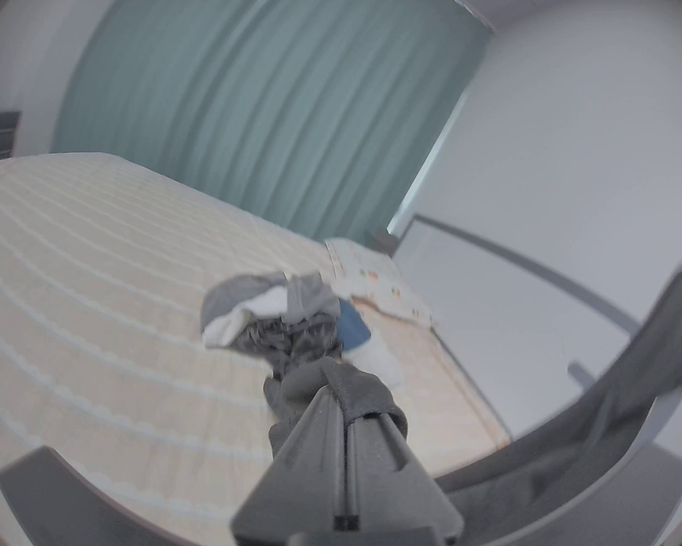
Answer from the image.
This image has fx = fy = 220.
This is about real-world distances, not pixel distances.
Question: Measure the straight-line distance from the spot at pixel 401,215 to the spot at pixel 339,161.
Answer: Approx. 0.61 meters.

Question: the depth at the spot at pixel 357,137?
Answer: Approx. 1.40 meters.

Question: I want to know how far the spot at pixel 383,115 is from the spot at pixel 424,183.
Answer: Approx. 0.59 meters.

Question: Measure the straight-line distance from the spot at pixel 357,137 to the spot at pixel 202,327.
Answer: Approx. 1.56 meters.

Question: 2 meters: is the spot at pixel 424,183 farther than that from the camera? Return a boolean.
Answer: False

Question: What distance is the spot at pixel 383,115 from the camera at?
Answer: Approx. 1.36 meters.

Question: Determine whether the spot at pixel 349,327 or the spot at pixel 339,161 is closer to the camera.
Answer: The spot at pixel 349,327.

Question: The spot at pixel 401,215 vs the spot at pixel 202,327: is the first one nearer the camera? Return a boolean.
Answer: False

